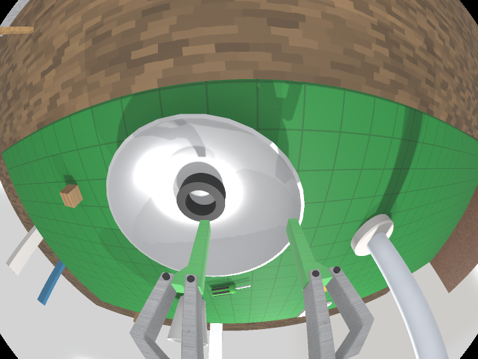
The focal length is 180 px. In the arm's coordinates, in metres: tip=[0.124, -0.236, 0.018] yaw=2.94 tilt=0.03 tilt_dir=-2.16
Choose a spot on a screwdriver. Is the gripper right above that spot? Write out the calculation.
Screwdriver: pixel (226, 290)
Going straight down, the gripper lands at: (244, 186)
Offset right in the image ≈ -0.031 m
Offset up in the image ≈ -0.228 m
Image right, in the arm's axes = (cos(yaw), sin(yaw)) = (cos(2.94), sin(2.94)) = (-0.980, 0.200)
Image up, in the arm's axes = (-sin(yaw), cos(yaw)) = (-0.200, -0.980)
Move = offset right × image right + offset up × image up = -0.031 × (-0.980, 0.200) + (-0.228) × (-0.200, -0.980) = (0.076, 0.217) m
New position = tip + move = (0.124, -0.236) + (0.076, 0.217) = (0.200, -0.019) m
Distance to move = √(0.076² + 0.217²) = 0.230 m
Lined up (within 0.02 m)? 0.230 ≥ 0.02, so no
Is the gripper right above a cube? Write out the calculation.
Cube: pixel (71, 195)
Going straight down, the gripper lands at: (244, 186)
Offset right in the image ≈ -0.246 m
Offset up in the image ≈ -0.006 m
Image right, in the arm's axes = (cos(yaw), sin(yaw)) = (cos(2.94), sin(2.94)) = (-0.980, 0.200)
Image up, in the arm's axes = (-sin(yaw), cos(yaw)) = (-0.200, -0.980)
Move = offset right × image right + offset up × image up = -0.246 × (-0.980, 0.200) + (-0.006) × (-0.200, -0.980) = (0.242, -0.043) m
New position = tip + move = (0.124, -0.236) + (0.242, -0.043) = (0.366, -0.279) m
Distance to move = √(0.242² + (-0.043)²) = 0.246 m
Lined up (within 0.02 m)? 0.246 ≥ 0.02, so no
